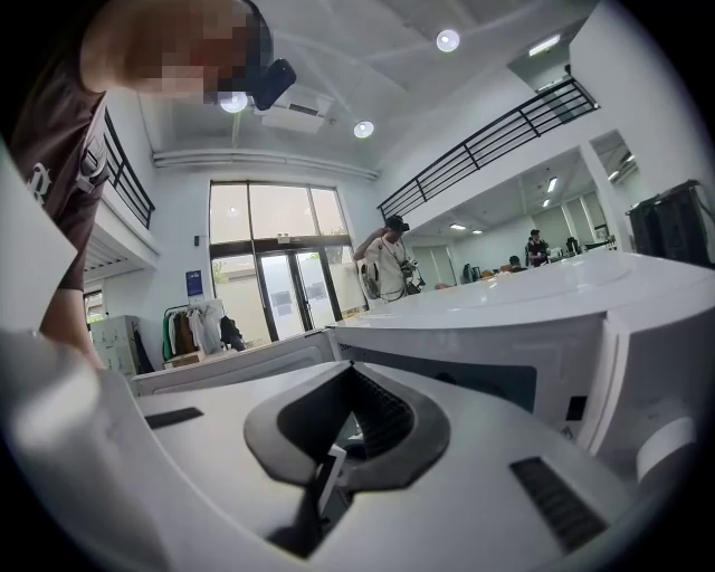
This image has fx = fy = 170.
Prompt: Does the surface at (247, 159) sit beyond the 7 metres mark from the camera?
[A] No
[B] Yes
Response: A

Prompt: Estimate how far from the lens the surface at (464, 177) is.
[A] 6.1 metres
[B] 2.9 metres
[C] 4.2 metres
Response: B

Prompt: Check whether the distance from the camera to the surface at (229, 289) exceeds 2 metres.
[A] No
[B] Yes
Response: B

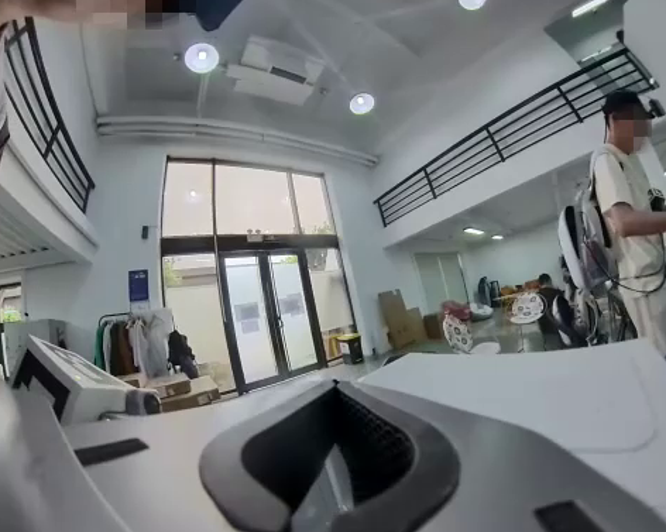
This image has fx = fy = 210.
Prompt: Does the surface at (277, 459) sit beyond the 0.1 metres mark from the camera?
[A] No
[B] Yes
Response: A

Prompt: Estimate how far from the lens the surface at (322, 284) is.
[A] 6.3 metres
[B] 4.3 metres
Response: B

Prompt: Check whether the distance from the camera to the surface at (361, 105) exceeds 5.7 metres.
[A] Yes
[B] No
Response: B

